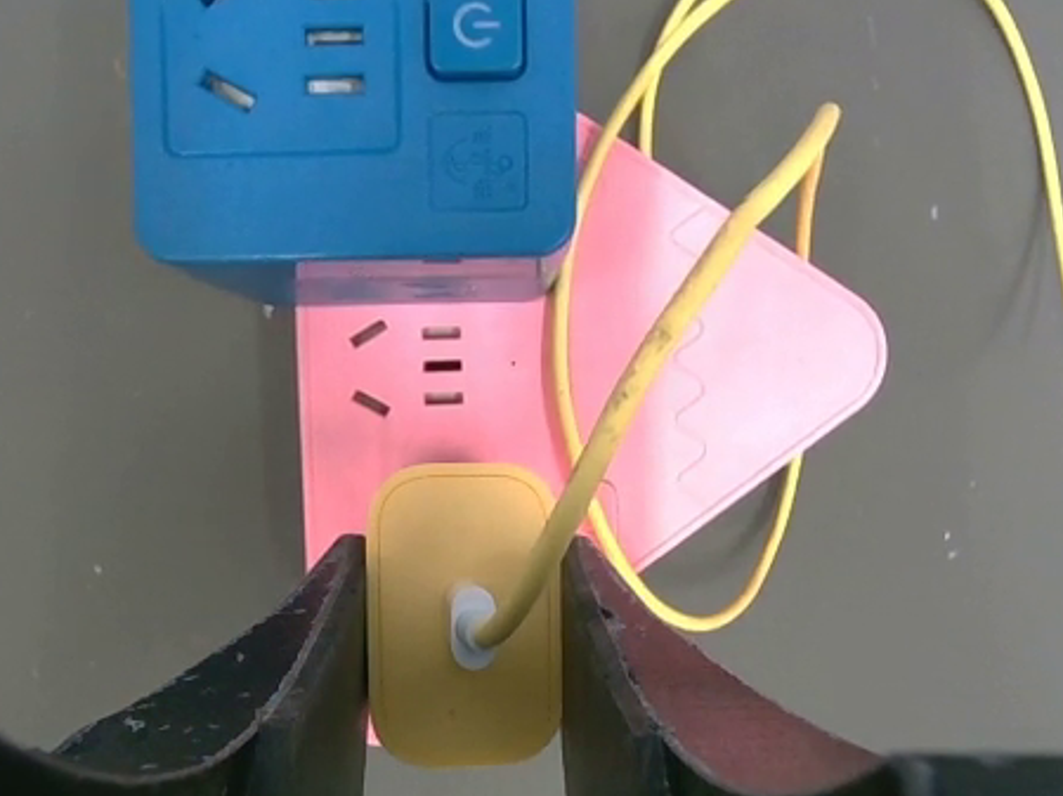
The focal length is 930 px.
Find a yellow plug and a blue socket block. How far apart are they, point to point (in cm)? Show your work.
Yellow plug: pixel (454, 530), depth ≈ 13.2 cm
Blue socket block: pixel (355, 100), depth ≈ 12.0 cm
Difference in the image plane ≈ 5.9 cm
Depth difference = 13.2 − 12.0 = 1.2 cm
Total distance = √(difference in the image plane² + depth difference²) = √(5.9² + 1.2²) = 6.0 cm
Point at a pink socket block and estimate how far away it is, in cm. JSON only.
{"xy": [416, 383], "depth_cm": 18.0}
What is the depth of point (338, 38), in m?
0.121
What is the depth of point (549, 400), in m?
0.180
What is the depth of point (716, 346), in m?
0.180
